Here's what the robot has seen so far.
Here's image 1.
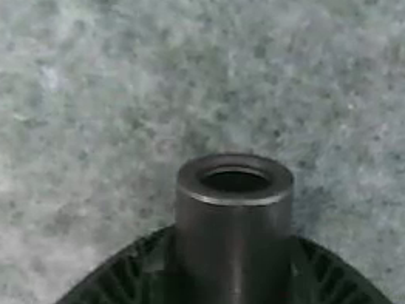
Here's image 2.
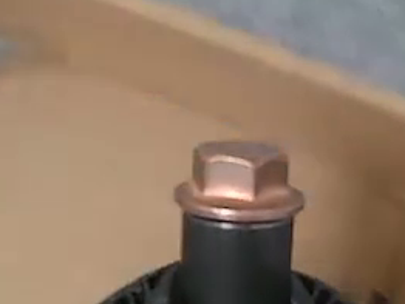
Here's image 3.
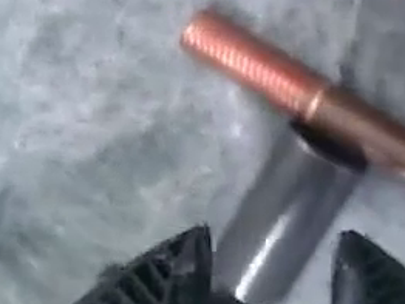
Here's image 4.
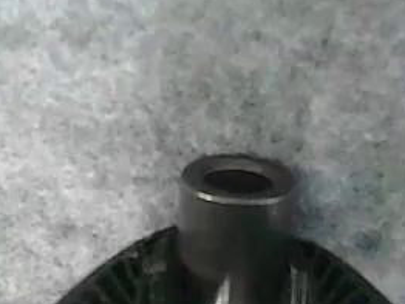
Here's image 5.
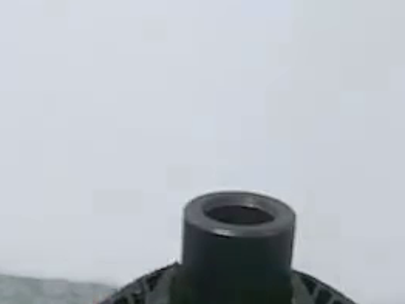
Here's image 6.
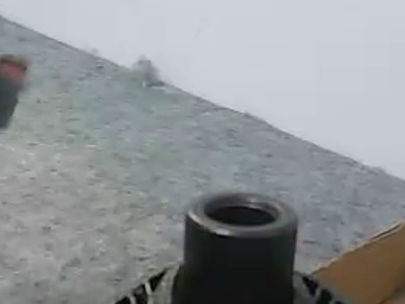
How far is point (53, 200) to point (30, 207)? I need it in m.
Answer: Approx. 0.016 meters
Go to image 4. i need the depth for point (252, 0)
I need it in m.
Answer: Approx. 0.107 meters
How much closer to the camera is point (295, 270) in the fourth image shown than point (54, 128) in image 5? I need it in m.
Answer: 0.353 meters
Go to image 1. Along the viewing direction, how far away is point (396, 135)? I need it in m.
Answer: Approx. 0.120 meters
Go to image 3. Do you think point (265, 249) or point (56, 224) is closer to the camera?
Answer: Point (265, 249)
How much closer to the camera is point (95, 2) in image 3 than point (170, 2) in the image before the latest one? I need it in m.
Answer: 0.247 meters
